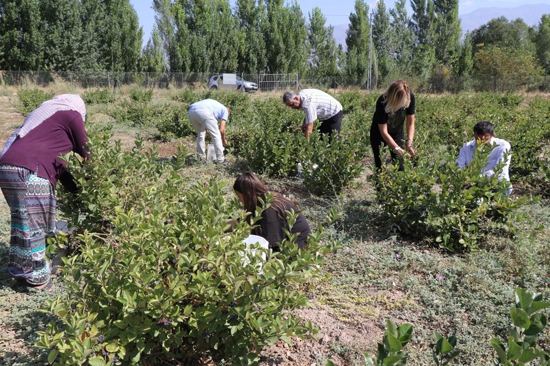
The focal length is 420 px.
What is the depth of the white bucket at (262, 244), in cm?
268.4
